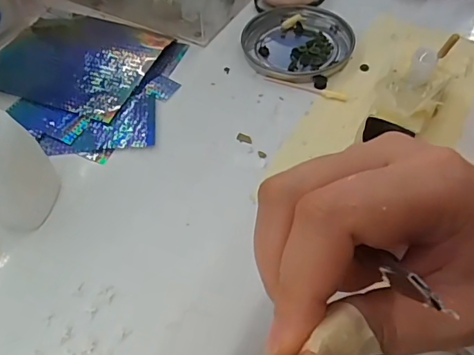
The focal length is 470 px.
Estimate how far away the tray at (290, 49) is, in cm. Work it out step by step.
Opposite edges: (240, 44), (355, 44)
Actual size ~ 8.4 cm
Size in pixels = 355 - 240 = 115 px
Depth = focal length * actual size / size in pixels = 470 * 8.4 / 115 = 34.3 cm
